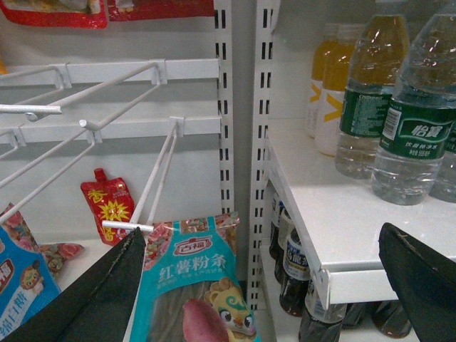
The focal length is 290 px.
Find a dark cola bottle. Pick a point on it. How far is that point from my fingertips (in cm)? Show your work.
Where the fingertips would meet: at (260, 244), depth ≈ 10.0 cm
Dark cola bottle: at (320, 323), depth ≈ 42.0 cm
Forward = object depth − fingertip depth = 42.0 − 10.0 = 32.0 cm
Right of the fingertips ≈ 11.7 cm
Down from the fingertips ≈ 19.0 cm
Total distance = √(forward² + right² + down²) = √(32.0² + 11.7² + 19.0²) = 39.0 cm
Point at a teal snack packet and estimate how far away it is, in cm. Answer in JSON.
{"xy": [190, 253], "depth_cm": 54.7}
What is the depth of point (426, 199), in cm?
34.8
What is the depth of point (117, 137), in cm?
50.6
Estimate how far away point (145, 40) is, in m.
0.452
